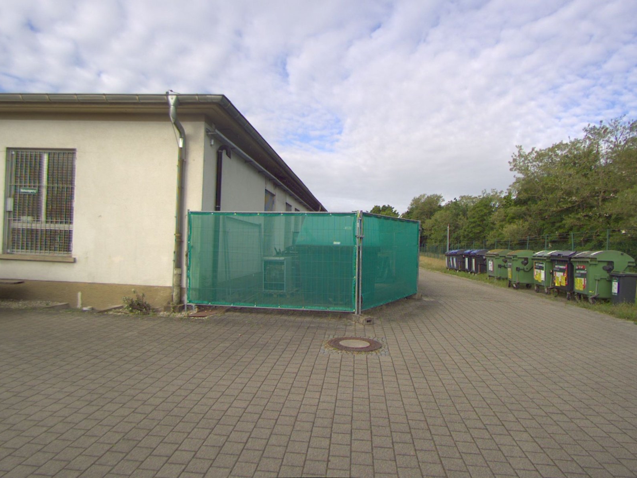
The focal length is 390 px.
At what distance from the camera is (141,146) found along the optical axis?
8.15 metres

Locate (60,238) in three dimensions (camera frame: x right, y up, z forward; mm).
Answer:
(-5588, 12, 8455)

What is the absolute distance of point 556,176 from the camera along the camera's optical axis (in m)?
42.0

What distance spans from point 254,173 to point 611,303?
1014 centimetres

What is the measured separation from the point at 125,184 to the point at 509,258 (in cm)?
1308

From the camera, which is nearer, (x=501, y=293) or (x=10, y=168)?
(x=10, y=168)

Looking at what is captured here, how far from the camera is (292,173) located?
1579cm

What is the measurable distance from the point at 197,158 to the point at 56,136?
10.2ft

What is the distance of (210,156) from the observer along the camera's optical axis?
859 cm

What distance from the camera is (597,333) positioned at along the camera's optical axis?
22.2 feet

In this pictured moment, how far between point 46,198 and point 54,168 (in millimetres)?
646

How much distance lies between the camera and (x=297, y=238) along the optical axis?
25.7ft

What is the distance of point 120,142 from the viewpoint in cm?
817

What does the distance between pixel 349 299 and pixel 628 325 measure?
211 inches

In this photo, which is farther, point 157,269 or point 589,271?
point 589,271

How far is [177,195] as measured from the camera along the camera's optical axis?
26.1ft

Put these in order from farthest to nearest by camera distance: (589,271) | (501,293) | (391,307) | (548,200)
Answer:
(548,200) > (501,293) > (589,271) > (391,307)

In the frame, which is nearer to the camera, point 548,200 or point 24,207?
point 24,207

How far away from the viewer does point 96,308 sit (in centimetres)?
784

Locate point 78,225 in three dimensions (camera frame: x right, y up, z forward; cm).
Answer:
(-510, 28, 829)

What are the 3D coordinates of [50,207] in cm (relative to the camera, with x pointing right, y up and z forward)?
(-576, 64, 840)

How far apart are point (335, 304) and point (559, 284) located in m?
7.64

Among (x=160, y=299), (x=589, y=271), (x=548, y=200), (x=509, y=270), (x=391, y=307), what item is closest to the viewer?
(x=160, y=299)
